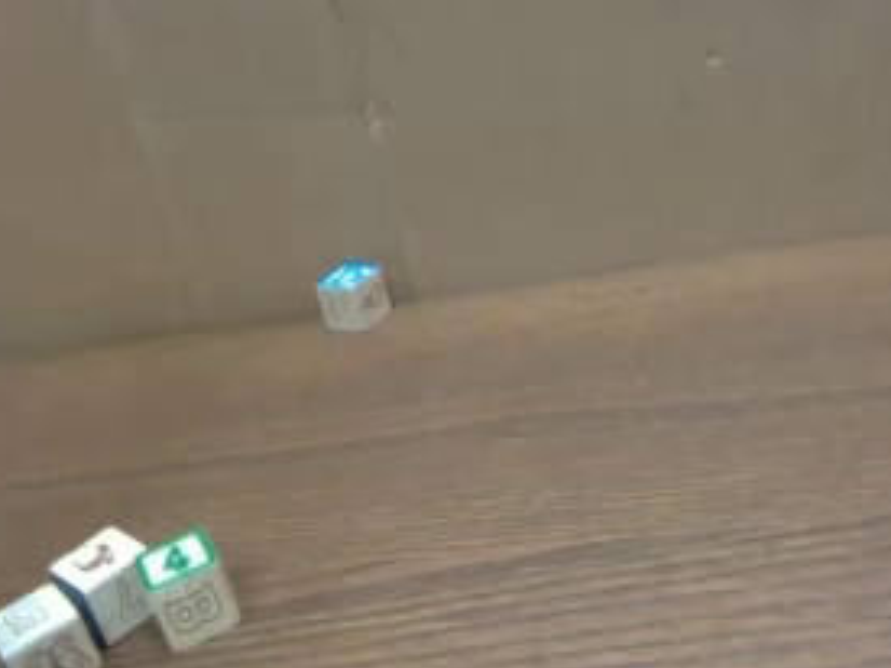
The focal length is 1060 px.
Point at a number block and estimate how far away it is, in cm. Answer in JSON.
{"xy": [192, 595], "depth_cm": 39.9}
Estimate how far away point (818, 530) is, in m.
0.379
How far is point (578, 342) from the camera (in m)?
0.554
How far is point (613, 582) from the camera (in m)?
0.380
